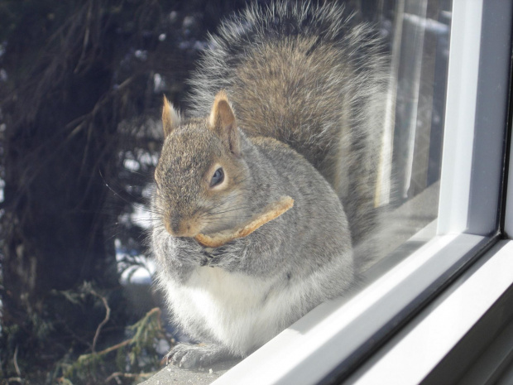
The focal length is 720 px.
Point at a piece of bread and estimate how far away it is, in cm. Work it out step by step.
Pixel: (247, 225)
Endpoints: (203, 245), (293, 202)
Apparent size = sqrt((293 - 203)**2 + (245 - 202)**2) = 100 px
Real size ~ 4.3 cm
Depth = focal length * real size / apparent size = 720 * 4.3 / 100 = 31.0 cm
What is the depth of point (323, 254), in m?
0.35
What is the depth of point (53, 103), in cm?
25.7
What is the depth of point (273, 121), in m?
0.36
